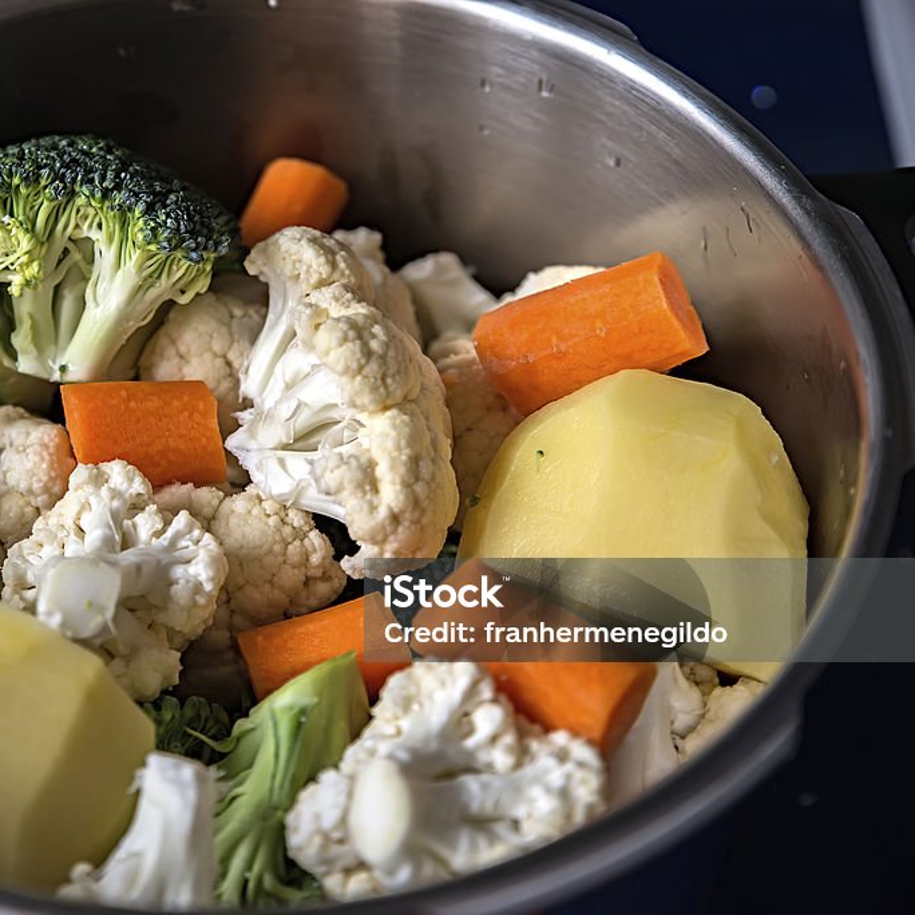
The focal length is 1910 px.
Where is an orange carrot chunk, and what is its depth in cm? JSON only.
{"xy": [587, 331], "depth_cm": 42.2}
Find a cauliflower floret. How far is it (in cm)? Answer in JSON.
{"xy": [344, 408], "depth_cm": 39.6}
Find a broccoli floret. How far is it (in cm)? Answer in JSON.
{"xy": [47, 253], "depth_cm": 42.2}
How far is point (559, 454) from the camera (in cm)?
39.9
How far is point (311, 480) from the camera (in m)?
0.397
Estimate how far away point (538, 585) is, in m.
0.391
